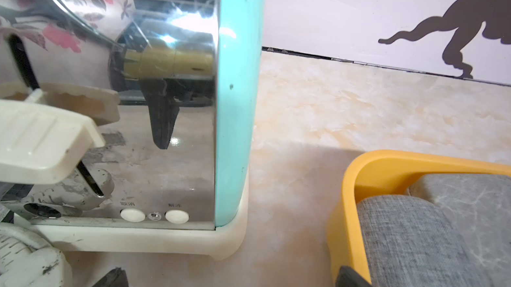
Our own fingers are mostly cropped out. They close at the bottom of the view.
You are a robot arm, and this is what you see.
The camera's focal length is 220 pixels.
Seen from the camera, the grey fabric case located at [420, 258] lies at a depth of twelve centimetres.
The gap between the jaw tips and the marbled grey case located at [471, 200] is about eighteen centimetres.
